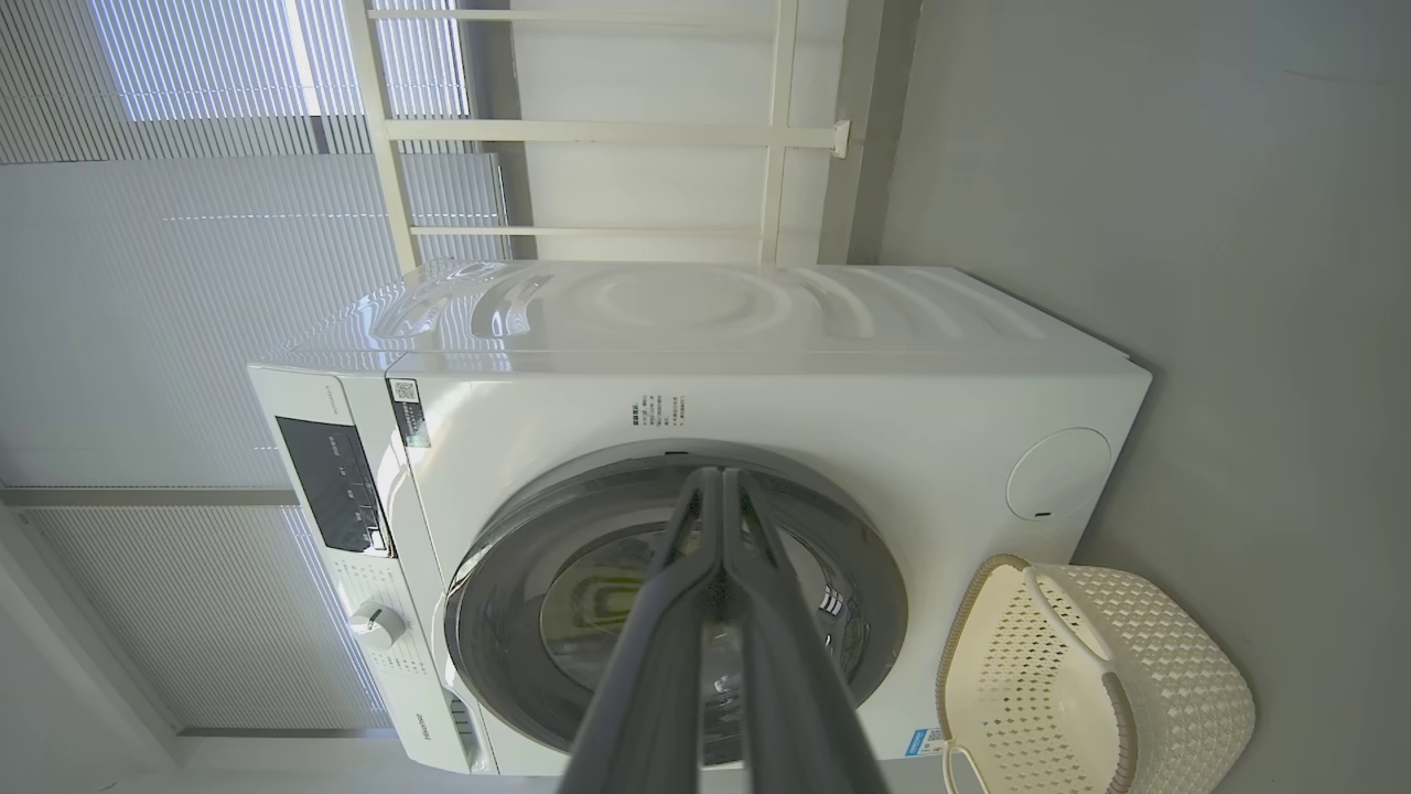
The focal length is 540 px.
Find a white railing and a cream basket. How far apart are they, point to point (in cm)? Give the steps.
White railing: at (595, 132), depth ≈ 99.7 cm
Cream basket: at (1169, 673), depth ≈ 38.9 cm
Difference across the image ≈ 88.5 cm
Depth difference = 99.7 - 38.9 = 60.8 cm
Straight-line distance = √(difference across the image² + depth difference²) = √(88.5² + 60.8²) = 107.4 cm
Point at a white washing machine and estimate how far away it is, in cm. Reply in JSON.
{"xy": [772, 331], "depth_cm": 53.4}
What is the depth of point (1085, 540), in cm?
56.5
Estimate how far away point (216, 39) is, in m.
1.058
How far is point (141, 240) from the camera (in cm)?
122.2
